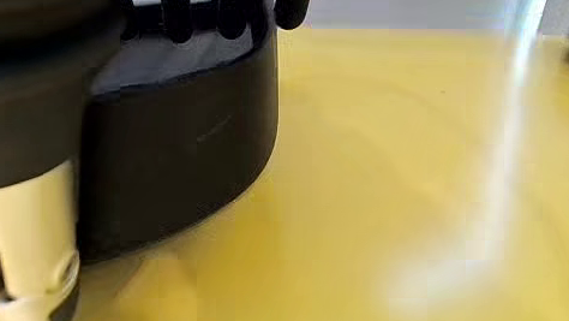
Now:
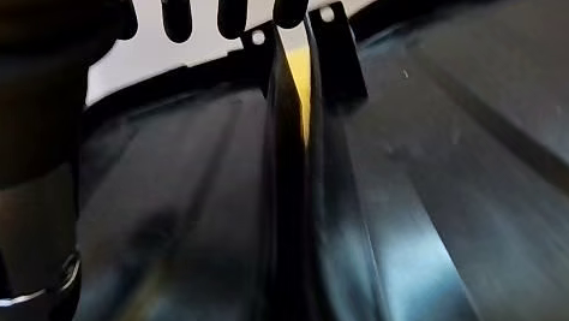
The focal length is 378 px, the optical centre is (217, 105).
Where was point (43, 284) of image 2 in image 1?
on the gripper
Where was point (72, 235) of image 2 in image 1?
on the gripper
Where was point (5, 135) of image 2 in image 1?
on the gripper
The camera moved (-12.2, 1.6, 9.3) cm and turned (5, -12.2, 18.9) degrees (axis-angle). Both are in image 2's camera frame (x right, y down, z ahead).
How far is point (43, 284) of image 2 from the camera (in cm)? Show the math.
Match in image 1: it moves with the camera, so can't triangulate
Depth by eye ~ 8.7 cm
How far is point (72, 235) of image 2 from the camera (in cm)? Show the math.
Match in image 1: it moves with the camera, so can't triangulate
Depth by eye ~ 8.8 cm
